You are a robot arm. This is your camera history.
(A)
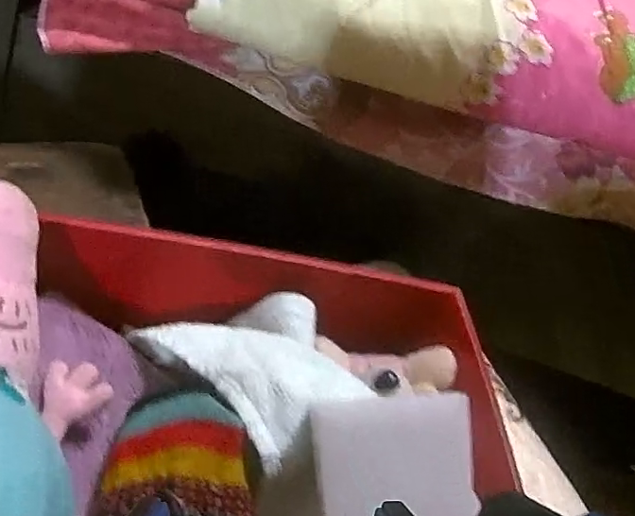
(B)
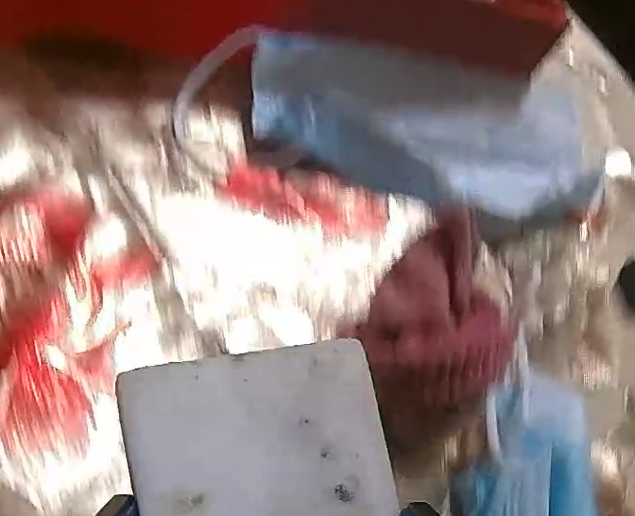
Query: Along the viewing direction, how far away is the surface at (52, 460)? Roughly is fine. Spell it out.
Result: one hundred ninety-seven millimetres
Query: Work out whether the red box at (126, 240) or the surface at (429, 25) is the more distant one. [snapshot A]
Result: the surface at (429, 25)
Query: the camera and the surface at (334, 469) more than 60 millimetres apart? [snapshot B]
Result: yes
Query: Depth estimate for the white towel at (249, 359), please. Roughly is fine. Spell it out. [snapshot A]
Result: two hundred eighty-two millimetres
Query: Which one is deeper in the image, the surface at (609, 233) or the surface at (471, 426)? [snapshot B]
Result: the surface at (609, 233)
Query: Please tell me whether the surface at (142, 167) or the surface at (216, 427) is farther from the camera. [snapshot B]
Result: the surface at (142, 167)
